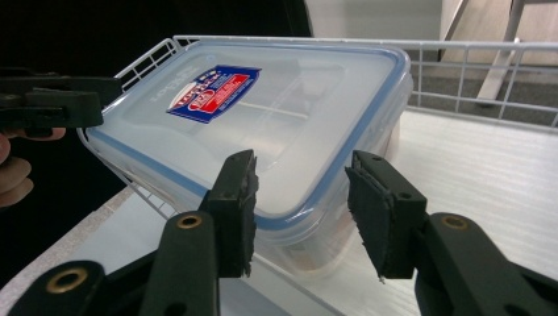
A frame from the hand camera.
Q: is the spot at pixel [76, 183] behind the spot at pixel [186, 86] depth-wise
Reply YES or NO.
A: YES.
Q: How much distance separates the camera from the spot at pixel [470, 237]? Round it. Tell me briefly.
A: The depth of the spot at pixel [470, 237] is 6 centimetres.
Q: Find the depth of the spot at pixel [527, 140]. Round it. Use a full sentence.
A: The spot at pixel [527, 140] appears at a camera distance of 18 centimetres.
Q: Please tell me the depth of the spot at pixel [378, 132] as seen from the camera. Round it. Use a full sentence.
A: The z-distance from the camera to the spot at pixel [378, 132] is 13 centimetres.
Q: If you measured from the camera, would the spot at pixel [224, 120] or the spot at pixel [386, 217] be closer? Use a full sentence.
A: In this photo, of the spot at pixel [224, 120] and the spot at pixel [386, 217], the one closer to the camera is the spot at pixel [386, 217].
Q: How far from the spot at pixel [386, 217] is the spot at pixel [186, 86]? Round it. Use a full sentence.
A: The actual distance between the spot at pixel [186, 86] and the spot at pixel [386, 217] is close to 19 centimetres.
